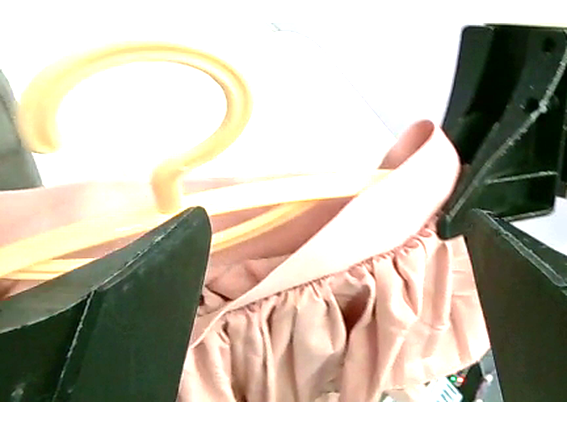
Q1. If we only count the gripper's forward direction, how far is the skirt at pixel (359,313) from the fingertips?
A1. 0.023 m

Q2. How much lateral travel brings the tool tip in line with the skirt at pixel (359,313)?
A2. 0.008 m to the right

